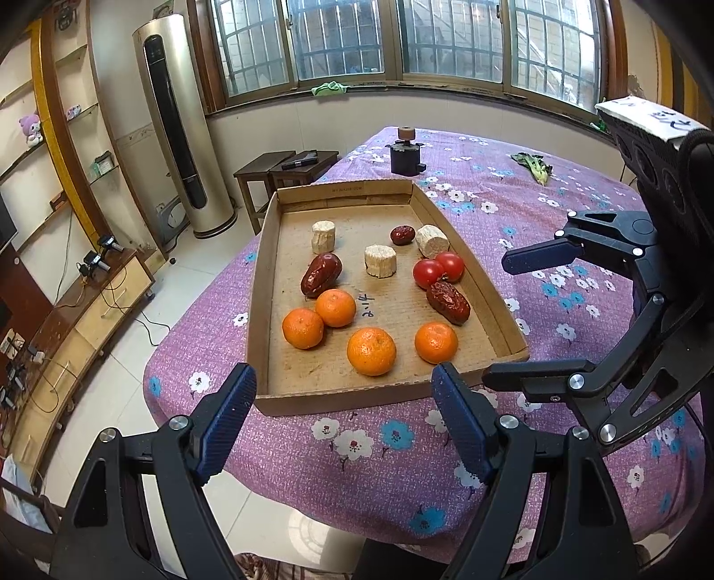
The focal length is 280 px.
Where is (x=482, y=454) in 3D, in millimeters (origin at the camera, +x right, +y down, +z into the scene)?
(41, 48, 63)

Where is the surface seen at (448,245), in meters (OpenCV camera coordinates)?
(0.117, -0.053, 0.287)

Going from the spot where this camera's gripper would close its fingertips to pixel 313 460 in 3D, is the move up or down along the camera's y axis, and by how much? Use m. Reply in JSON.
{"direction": "down", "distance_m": 0.081}

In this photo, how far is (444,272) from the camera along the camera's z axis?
0.252m

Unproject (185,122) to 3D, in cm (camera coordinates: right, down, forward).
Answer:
(-101.9, -110.1, 131.3)

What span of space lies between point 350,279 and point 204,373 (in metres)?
0.168

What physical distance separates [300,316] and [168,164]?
6.370ft

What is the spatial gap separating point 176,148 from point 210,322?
5.771ft

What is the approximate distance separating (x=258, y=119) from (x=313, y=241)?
1722 millimetres

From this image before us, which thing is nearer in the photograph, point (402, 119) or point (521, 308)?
point (521, 308)

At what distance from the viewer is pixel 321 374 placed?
0.672ft

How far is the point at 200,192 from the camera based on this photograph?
1.646 metres

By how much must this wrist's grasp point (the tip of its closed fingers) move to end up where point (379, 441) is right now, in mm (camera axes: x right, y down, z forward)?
(25, 67, 37)

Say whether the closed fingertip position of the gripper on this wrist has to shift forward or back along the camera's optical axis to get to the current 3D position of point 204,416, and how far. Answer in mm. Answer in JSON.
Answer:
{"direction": "back", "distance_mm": 55}

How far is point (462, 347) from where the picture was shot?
0.216 m

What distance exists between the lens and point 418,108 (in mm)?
1170

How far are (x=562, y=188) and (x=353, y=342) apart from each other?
0.593 meters

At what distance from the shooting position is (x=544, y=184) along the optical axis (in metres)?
0.432

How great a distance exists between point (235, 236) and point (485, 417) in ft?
6.530

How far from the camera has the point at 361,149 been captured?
59.1 cm

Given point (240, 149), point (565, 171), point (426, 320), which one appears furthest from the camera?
point (240, 149)

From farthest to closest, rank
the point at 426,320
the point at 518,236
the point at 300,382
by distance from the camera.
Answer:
the point at 518,236 → the point at 426,320 → the point at 300,382

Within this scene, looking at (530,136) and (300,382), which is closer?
(300,382)

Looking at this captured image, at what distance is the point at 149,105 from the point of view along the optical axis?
1.133m

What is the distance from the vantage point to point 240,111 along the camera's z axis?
1.500 m

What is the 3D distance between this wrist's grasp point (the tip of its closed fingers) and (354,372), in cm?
7.9

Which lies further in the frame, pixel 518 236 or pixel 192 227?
pixel 192 227
